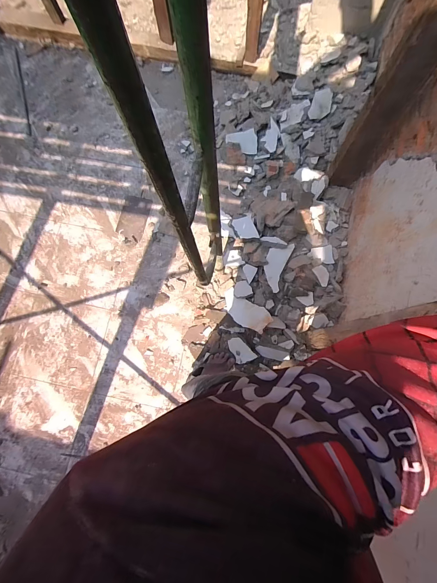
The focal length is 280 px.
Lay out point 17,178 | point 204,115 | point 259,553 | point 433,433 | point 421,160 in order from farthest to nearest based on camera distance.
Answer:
point 17,178, point 421,160, point 204,115, point 433,433, point 259,553

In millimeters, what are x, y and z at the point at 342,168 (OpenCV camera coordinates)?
(539, -537, 1218)

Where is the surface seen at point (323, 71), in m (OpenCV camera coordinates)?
(0.552, -1.157, 1.468)

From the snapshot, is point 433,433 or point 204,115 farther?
point 204,115

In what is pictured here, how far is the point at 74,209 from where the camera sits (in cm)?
148.1

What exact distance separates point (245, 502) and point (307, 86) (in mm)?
1806

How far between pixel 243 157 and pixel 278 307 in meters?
0.81

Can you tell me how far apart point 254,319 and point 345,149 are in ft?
2.68

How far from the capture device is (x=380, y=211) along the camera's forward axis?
41.61 inches

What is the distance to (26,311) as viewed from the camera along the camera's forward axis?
1360 millimetres

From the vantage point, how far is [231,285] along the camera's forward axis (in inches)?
53.39

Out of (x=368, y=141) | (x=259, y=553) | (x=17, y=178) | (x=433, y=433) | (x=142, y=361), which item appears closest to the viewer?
(x=259, y=553)

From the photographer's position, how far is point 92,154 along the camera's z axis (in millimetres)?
1569

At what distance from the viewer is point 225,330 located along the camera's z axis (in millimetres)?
1330

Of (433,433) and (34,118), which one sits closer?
(433,433)

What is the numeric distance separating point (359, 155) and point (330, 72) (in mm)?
683

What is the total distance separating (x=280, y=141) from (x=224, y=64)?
560 millimetres

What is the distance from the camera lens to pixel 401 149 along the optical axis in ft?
3.36

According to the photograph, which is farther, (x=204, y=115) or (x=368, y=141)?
(x=368, y=141)

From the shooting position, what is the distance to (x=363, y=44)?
147.1cm

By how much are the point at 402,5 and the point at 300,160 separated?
2.467 feet

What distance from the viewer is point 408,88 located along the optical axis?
2.857 ft

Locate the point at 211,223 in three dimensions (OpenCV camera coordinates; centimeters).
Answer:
(-2.0, -19.7, 81.2)
